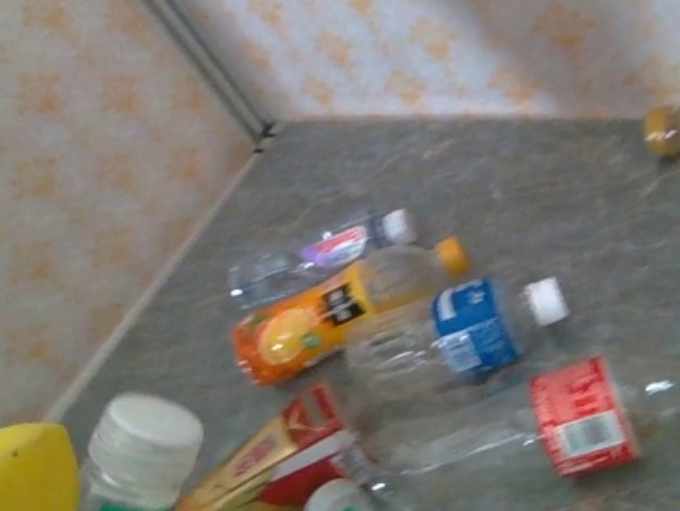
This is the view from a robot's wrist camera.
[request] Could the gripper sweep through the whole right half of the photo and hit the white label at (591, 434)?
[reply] yes
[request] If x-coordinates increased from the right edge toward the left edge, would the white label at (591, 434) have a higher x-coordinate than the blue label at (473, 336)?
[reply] no
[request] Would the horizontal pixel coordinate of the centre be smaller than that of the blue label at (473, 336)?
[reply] yes
